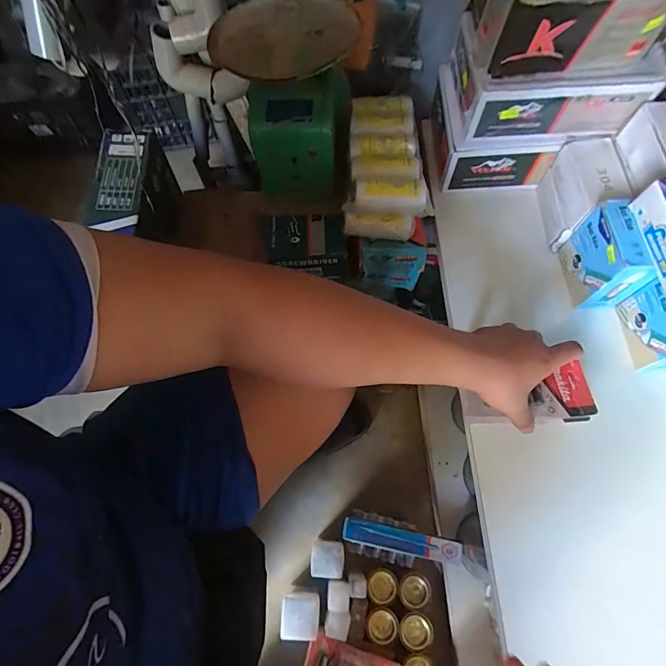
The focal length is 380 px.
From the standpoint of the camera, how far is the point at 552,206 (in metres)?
0.554

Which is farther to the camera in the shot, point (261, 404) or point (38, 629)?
point (261, 404)

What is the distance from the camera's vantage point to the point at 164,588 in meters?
0.313

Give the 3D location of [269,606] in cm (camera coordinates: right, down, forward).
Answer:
(-11.5, 49.3, 67.5)

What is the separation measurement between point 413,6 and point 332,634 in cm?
95.4

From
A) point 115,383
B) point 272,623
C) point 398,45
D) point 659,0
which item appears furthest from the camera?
point 272,623

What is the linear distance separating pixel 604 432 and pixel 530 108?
42.1 cm

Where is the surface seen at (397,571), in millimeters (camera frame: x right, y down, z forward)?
(113, 425, 671)

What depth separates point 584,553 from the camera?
46.8 cm

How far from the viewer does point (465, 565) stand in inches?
25.69

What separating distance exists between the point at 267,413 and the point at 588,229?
0.461m

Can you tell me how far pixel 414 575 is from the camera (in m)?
0.668

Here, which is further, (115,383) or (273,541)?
(273,541)

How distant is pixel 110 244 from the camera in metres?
0.237

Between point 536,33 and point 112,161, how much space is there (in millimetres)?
624

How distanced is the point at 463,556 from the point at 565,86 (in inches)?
27.92

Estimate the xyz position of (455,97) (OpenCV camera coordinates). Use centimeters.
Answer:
(17.8, -34.3, 56.5)

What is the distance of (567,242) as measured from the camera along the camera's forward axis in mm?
538

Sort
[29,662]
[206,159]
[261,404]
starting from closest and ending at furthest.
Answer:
[29,662]
[261,404]
[206,159]

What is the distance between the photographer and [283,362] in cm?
31.0

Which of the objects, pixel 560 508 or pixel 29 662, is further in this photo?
pixel 560 508

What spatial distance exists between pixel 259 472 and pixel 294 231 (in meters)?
0.330

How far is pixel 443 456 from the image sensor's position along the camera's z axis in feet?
2.473
